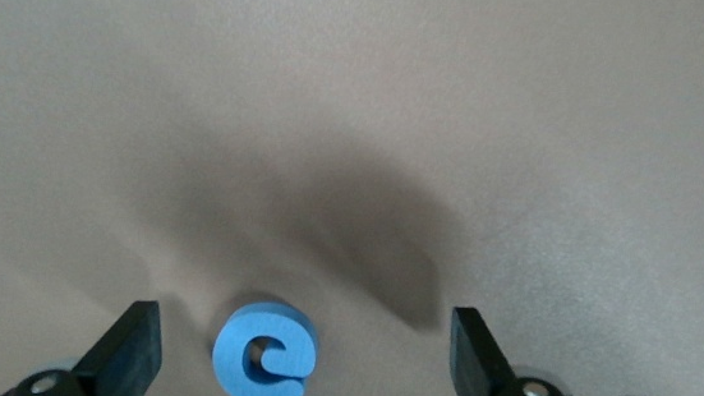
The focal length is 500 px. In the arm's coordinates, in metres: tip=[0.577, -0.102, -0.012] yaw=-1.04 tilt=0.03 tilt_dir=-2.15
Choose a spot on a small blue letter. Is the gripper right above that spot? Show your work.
Small blue letter: at (266, 355)
Going straight down, the gripper lands at: (306, 329)
Gap right in the picture ≈ -0.012 m
Gap up in the picture ≈ -0.002 m
Picture right, in the arm's axes = (cos(yaw), sin(yaw)) = (cos(-1.04), sin(-1.04)) = (0.506, -0.862)
Picture up, in the arm's axes = (-sin(yaw), cos(yaw)) = (0.862, 0.506)
Move = gap right · picture right + gap up · picture up = -0.012 · (0.506, -0.862) + (-0.002) · (0.862, 0.506) = (-0.008, 0.009) m
New position = tip + move = (0.577, -0.102) + (-0.008, 0.009) = (0.569, -0.093) m
Distance to move = √((-0.008)² + 0.009²) = 0.012 m
Lined up (within 0.02 m)? 0.012 < 0.02, so yes
